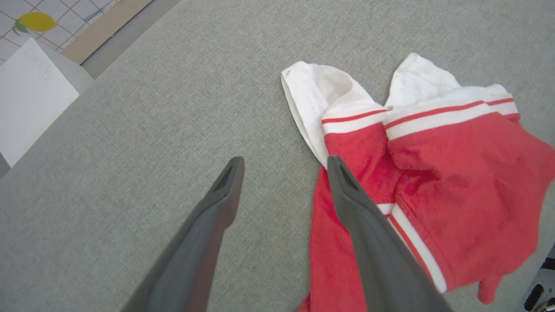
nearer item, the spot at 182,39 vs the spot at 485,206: spot at 485,206
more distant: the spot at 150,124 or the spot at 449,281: spot at 150,124
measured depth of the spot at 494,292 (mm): 146
